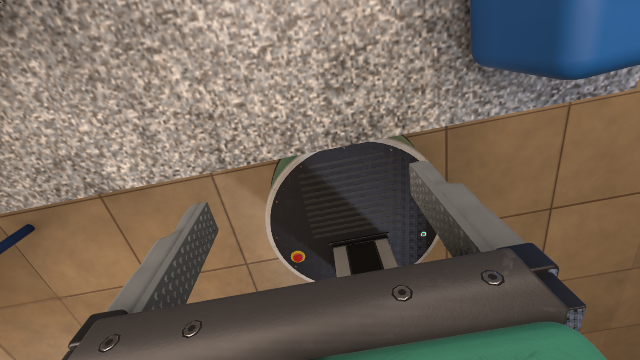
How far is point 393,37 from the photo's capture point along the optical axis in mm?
259

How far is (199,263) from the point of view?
5.56 inches

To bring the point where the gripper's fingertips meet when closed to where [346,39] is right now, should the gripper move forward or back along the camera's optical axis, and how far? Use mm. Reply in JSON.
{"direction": "forward", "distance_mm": 94}

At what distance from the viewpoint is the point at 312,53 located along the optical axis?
26.2 cm

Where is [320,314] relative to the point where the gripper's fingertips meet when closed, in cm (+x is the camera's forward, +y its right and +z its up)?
(-9.7, 0.6, -2.1)

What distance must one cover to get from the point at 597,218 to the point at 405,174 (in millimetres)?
1084

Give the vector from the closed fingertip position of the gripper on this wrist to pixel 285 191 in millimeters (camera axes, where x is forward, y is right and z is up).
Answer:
(709, -97, -24)

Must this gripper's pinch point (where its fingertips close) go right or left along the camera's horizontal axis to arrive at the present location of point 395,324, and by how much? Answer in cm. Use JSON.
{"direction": "right", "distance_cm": 2.1}

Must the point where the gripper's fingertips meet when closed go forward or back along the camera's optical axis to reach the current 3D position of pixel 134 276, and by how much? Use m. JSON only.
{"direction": "back", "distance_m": 0.051}

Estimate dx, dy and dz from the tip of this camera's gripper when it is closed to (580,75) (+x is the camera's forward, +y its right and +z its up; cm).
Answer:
(0.4, 15.4, 6.9)

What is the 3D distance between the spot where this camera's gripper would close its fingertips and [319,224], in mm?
774

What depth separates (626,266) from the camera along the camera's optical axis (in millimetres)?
1438

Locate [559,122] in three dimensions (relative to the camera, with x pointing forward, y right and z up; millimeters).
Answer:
(1101, 893, 214)

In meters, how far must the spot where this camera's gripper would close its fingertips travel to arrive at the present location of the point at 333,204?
0.74

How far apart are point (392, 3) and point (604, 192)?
1.53 metres

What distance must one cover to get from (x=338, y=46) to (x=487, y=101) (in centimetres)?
15.5

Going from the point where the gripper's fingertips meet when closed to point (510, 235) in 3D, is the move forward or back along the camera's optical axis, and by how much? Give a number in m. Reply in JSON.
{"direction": "back", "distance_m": 0.069}

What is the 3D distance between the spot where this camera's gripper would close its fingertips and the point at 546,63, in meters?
0.16

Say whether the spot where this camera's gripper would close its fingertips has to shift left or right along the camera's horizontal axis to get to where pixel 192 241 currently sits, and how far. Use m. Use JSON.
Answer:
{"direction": "left", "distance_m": 0.054}

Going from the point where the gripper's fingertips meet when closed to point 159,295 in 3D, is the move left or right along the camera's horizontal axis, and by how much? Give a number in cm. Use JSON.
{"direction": "left", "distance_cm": 5.3}
